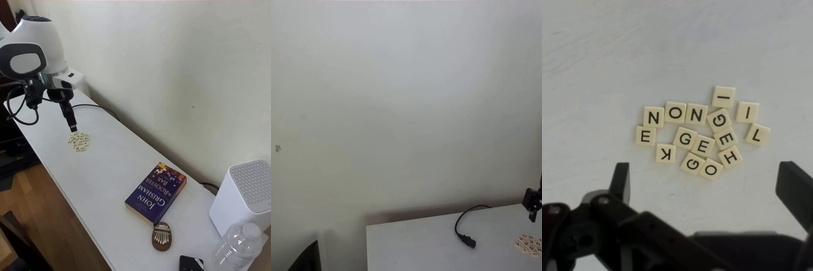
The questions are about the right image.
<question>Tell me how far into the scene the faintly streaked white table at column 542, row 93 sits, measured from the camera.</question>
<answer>Looks like 253 millimeters.</answer>
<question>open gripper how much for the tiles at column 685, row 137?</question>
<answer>Approximately 19 millimeters.</answer>
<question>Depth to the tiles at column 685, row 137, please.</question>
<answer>Roughly 262 millimeters from the viewpoint.</answer>
